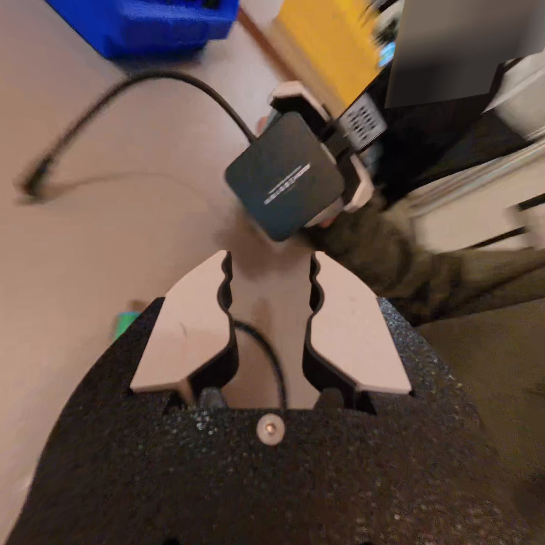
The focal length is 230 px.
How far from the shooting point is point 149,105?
23.8 centimetres

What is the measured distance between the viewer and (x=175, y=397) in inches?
2.37

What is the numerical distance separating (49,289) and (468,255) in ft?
1.50

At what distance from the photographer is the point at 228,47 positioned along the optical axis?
0.38 meters

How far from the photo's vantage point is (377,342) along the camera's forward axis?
0.07 meters

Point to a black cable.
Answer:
(165, 76)

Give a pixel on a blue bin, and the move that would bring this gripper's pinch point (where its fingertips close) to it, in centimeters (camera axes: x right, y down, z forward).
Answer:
[141, 23], offset (-11.8, -21.6, 6.5)

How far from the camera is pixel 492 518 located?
0.04 meters

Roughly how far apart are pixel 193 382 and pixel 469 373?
0.30 meters

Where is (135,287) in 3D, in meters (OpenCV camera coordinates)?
(-0.101, 0.011, 0.169)

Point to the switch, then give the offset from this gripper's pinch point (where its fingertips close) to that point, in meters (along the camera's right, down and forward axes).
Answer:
(283, 180), offset (0.007, -0.048, 0.002)

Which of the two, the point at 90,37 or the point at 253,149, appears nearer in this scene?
the point at 253,149

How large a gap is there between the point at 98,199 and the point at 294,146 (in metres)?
0.15

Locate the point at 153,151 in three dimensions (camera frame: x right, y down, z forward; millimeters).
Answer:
(-115, -118, 221)

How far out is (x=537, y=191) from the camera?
2.46 metres

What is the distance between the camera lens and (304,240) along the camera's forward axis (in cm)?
32.6

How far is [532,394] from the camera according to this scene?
0.679 ft

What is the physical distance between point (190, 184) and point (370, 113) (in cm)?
19.2

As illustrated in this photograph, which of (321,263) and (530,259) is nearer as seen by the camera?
(321,263)

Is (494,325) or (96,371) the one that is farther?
(494,325)
